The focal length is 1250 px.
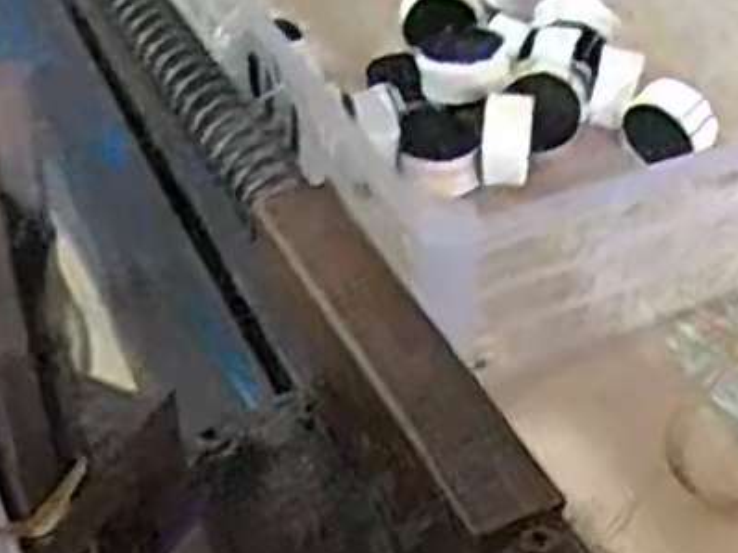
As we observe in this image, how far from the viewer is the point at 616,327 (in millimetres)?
609

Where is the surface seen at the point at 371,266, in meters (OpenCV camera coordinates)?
(0.001, -0.004, 0.428)

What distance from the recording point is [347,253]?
16.84 inches

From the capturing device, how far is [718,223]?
1.941ft

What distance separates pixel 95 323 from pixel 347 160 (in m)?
0.157

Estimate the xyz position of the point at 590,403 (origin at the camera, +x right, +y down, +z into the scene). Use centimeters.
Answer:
(10.4, 6.0, 58.5)

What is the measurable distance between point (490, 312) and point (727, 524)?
0.138 m

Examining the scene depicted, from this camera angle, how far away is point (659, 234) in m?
0.573

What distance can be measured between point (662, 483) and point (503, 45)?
0.270 meters

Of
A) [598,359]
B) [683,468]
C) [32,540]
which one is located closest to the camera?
[32,540]

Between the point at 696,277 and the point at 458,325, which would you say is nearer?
the point at 458,325

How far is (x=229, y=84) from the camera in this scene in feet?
2.306

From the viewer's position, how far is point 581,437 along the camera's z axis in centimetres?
56.5

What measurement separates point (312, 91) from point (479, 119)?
9.3 cm

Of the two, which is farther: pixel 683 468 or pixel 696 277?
pixel 696 277

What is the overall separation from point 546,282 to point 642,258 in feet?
0.184

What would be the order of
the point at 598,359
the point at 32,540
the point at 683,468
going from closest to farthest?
the point at 32,540 < the point at 683,468 < the point at 598,359

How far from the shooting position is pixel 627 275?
0.585m

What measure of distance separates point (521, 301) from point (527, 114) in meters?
0.154

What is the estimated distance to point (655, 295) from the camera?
1.994ft

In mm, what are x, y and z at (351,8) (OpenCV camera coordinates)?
(-12, -187, 873)

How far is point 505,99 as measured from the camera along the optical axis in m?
0.673

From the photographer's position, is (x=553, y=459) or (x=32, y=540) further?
(x=553, y=459)
